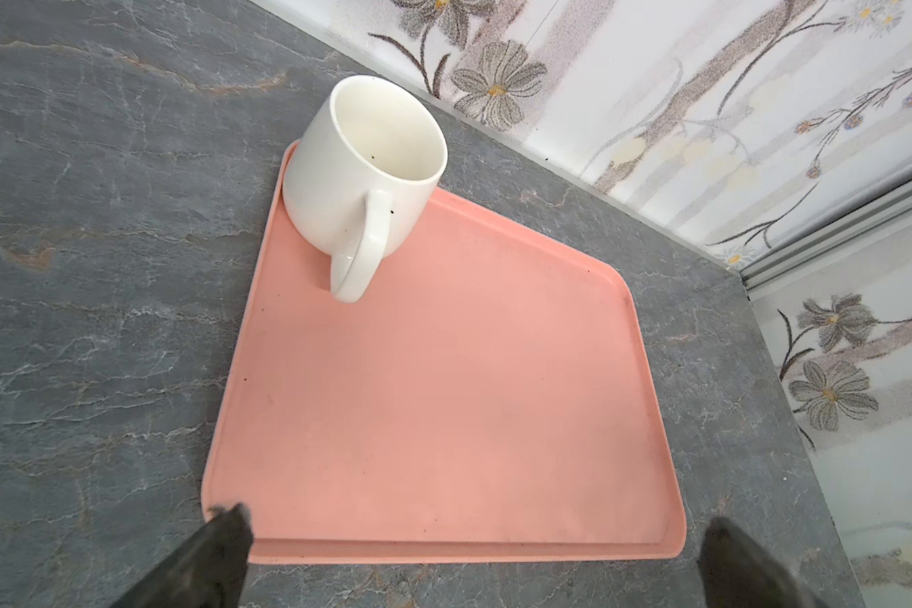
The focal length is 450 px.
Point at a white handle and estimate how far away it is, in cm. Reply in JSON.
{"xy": [357, 262], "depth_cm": 26.3}
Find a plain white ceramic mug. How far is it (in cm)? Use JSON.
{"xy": [388, 183], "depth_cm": 26.4}
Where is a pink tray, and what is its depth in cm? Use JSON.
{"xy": [442, 418], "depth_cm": 31.4}
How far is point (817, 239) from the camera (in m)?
0.744
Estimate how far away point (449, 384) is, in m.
0.330
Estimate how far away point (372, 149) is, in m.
0.328
